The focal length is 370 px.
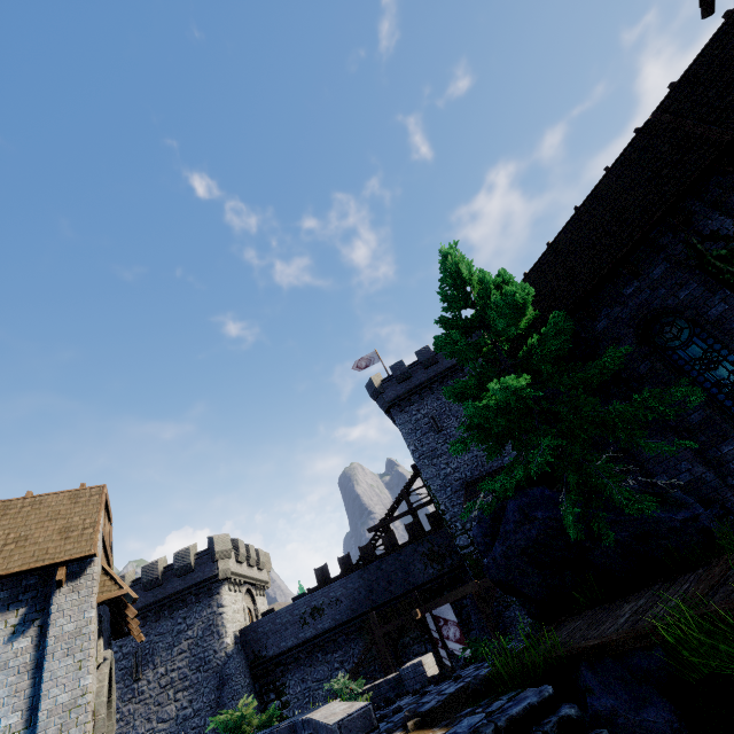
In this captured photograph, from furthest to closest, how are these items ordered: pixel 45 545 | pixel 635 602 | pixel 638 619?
1. pixel 45 545
2. pixel 635 602
3. pixel 638 619

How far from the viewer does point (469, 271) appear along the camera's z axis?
1034cm

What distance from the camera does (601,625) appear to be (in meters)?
5.26

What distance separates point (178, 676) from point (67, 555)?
22.3 meters

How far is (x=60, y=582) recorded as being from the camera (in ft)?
32.4

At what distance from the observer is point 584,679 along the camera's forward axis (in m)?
4.26

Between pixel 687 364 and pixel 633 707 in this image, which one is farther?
pixel 687 364

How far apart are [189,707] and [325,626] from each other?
32.1ft

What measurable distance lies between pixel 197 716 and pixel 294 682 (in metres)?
6.26

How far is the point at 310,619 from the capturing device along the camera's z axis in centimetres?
2691

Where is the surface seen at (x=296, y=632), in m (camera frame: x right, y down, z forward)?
(-5.14, 19.35, 26.75)

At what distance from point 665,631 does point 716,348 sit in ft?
24.0

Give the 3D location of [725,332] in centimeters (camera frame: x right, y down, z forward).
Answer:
(767, -75, 786)

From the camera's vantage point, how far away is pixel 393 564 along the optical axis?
27.2m

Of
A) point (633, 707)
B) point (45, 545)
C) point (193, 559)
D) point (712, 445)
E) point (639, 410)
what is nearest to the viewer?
point (633, 707)

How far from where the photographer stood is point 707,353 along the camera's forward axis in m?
8.40

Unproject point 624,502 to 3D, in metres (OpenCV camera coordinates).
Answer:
(4.19, 2.21, 5.98)

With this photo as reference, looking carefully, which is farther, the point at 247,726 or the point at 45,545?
the point at 45,545

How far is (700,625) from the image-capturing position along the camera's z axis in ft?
12.2

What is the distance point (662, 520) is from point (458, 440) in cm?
382

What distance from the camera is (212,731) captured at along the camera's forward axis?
23578 mm

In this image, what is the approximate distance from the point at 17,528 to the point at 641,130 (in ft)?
71.7

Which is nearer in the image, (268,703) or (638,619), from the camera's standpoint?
(638,619)
